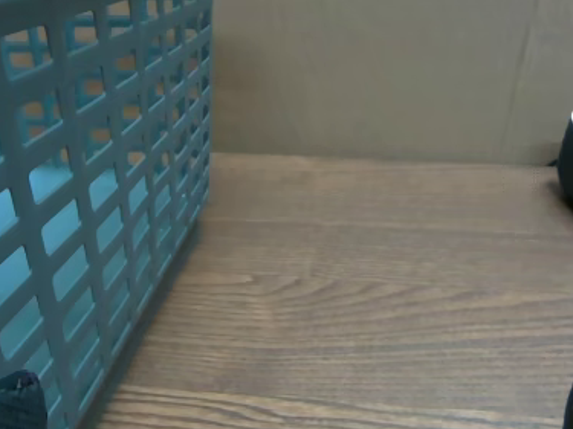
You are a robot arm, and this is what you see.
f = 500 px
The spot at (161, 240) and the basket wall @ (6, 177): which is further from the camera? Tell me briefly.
It's the spot at (161, 240).

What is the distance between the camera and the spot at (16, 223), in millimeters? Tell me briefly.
The depth is 172 mm.

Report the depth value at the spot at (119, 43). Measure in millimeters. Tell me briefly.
I'd estimate 231 mm.

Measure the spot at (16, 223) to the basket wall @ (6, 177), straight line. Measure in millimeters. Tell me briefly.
Estimated: 18 mm.

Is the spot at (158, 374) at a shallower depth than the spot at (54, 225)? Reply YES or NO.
NO

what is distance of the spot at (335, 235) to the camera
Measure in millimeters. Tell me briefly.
462 mm.

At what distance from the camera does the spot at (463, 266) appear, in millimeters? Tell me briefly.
About 417 mm.

